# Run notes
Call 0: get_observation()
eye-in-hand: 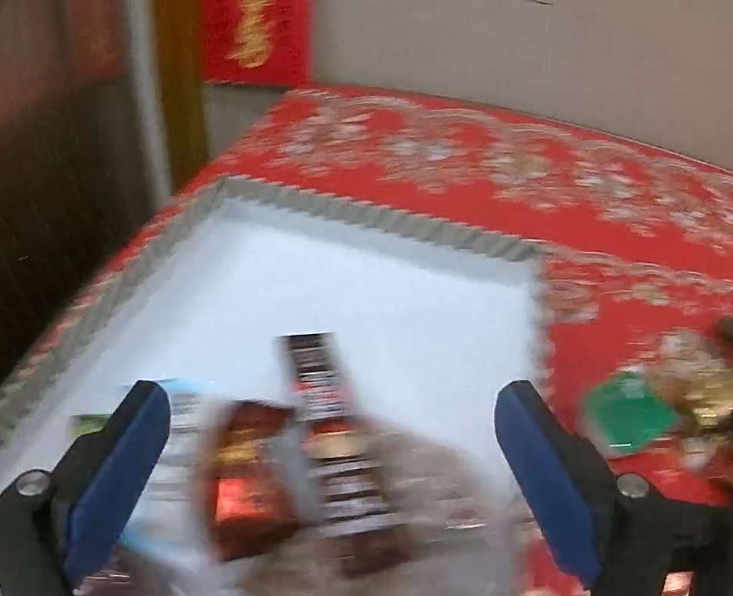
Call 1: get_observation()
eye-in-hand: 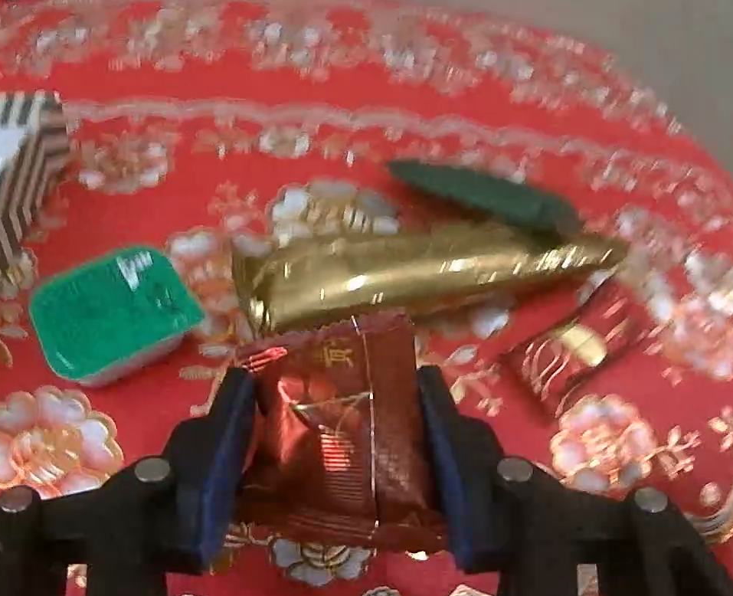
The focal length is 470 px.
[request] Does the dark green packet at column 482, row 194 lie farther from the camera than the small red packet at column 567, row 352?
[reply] yes
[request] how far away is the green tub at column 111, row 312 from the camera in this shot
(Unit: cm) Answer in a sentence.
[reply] Measured from the camera, the green tub at column 111, row 312 is 13.3 cm away.
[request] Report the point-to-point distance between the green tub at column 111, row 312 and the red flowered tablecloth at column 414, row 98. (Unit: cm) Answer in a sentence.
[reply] The Euclidean distance from the green tub at column 111, row 312 to the red flowered tablecloth at column 414, row 98 measures 24.8 cm.
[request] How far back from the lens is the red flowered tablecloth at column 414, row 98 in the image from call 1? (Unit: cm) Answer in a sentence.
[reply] The red flowered tablecloth at column 414, row 98 in the image from call 1 sits 30.1 cm from the camera.
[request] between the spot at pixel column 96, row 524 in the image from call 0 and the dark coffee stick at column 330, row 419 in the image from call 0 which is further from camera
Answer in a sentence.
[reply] Comparing how far the spot at pixel column 96, row 524 in the image from call 0 and the dark coffee stick at column 330, row 419 in the image from call 0 are from the camera, the farther is the dark coffee stick at column 330, row 419 in the image from call 0.
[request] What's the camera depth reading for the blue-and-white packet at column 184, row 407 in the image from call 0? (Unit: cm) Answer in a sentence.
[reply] The z-distance from the camera to the blue-and-white packet at column 184, row 407 in the image from call 0 is 21.4 cm.
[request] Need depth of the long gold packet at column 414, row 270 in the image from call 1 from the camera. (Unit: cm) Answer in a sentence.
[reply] In camera coordinates, the long gold packet at column 414, row 270 in the image from call 1 has a depth of 16.1 cm.
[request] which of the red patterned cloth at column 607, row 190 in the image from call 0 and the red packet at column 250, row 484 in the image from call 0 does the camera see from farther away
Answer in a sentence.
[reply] Out of the red patterned cloth at column 607, row 190 in the image from call 0 and the red packet at column 250, row 484 in the image from call 0, the one further from the camera is the red patterned cloth.
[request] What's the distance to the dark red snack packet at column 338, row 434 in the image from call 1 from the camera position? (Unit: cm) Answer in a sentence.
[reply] Looking through the camera, the dark red snack packet at column 338, row 434 in the image from call 1 is about 9.7 cm away.
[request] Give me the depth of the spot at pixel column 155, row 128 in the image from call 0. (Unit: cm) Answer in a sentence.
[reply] The spot at pixel column 155, row 128 in the image from call 0 lies at roughly 58.4 cm from the camera.
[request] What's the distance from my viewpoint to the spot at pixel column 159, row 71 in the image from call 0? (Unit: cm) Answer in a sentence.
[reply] The picture puts the spot at pixel column 159, row 71 in the image from call 0 at a depth of 53.7 cm.
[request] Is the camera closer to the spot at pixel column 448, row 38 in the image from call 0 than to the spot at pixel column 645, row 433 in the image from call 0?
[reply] no
